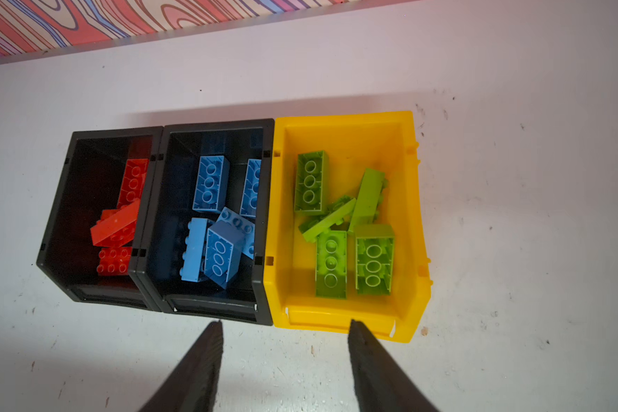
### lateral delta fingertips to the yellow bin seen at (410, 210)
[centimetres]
Close to 10.1 centimetres right.

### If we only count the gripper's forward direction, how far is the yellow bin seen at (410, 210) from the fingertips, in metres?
Close to 0.097 metres.

